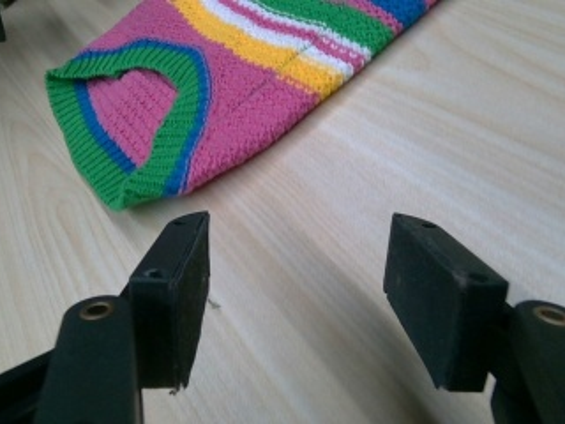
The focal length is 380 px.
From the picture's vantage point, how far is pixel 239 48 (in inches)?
7.58

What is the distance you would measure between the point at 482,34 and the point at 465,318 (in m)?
0.139

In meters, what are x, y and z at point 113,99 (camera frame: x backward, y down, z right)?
(-0.208, -0.063, -0.094)

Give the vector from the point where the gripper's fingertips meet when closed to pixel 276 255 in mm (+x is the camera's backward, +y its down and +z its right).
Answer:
(-32, 8, -5)

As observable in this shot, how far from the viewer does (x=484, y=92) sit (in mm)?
150

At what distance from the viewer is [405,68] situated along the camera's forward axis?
0.166 metres

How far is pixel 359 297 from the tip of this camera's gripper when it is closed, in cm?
3.5

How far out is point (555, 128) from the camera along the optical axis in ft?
0.445

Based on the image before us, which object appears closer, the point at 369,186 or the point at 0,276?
the point at 369,186

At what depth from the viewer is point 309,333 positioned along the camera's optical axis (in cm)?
12.9

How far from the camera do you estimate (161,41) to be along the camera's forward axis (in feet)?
0.710

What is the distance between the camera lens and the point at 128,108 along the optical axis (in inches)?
7.95

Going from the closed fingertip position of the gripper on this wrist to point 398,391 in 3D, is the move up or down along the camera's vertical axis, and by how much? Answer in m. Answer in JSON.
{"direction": "down", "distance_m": 0.044}

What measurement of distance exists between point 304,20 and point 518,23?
0.090m

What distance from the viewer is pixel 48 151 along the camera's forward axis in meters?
0.216

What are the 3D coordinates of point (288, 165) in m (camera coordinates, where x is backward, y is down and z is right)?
(-0.161, -0.020, 0.002)

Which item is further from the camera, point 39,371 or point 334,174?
point 334,174

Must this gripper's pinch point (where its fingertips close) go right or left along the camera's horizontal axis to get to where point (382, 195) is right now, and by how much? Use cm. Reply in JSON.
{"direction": "right", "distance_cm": 3.4}

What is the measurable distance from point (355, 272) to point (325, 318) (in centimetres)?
1.9

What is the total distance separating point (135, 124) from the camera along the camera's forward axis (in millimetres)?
198

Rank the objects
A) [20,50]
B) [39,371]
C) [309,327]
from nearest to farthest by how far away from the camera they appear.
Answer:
[39,371] → [309,327] → [20,50]

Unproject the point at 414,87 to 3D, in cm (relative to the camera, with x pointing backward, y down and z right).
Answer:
(-16.0, -5.1, 5.4)

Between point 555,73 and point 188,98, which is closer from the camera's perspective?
point 555,73

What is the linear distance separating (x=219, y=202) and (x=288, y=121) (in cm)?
4.5

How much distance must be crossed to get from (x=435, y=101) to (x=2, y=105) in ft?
0.908

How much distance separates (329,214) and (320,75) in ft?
0.209

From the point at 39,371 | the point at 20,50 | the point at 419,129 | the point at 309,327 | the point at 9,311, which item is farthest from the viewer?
the point at 20,50
